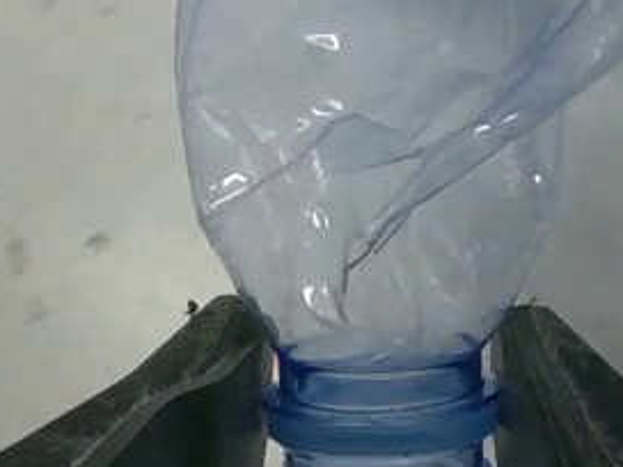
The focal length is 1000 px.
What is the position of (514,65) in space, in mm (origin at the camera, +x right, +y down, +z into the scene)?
(28, -23, 132)

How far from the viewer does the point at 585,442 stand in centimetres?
8.9

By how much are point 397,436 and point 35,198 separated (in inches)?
5.29

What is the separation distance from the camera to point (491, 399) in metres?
0.13

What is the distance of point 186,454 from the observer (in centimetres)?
9.1

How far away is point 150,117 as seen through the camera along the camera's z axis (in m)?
0.22

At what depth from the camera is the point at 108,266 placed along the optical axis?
0.748ft

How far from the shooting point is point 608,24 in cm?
12.8

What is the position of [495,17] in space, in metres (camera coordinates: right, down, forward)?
(0.025, -0.029, 0.133)

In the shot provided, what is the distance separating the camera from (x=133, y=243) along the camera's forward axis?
22.6 centimetres

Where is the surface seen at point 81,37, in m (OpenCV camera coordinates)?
(-0.051, -0.044, 0.225)

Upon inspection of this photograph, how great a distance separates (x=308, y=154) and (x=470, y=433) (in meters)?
0.04

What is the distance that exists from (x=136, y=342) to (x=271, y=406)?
0.10 m

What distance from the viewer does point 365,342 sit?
5.17 inches

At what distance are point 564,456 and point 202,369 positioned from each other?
43mm

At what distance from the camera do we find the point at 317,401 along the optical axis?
0.13 m

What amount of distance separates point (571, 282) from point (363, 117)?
79 mm
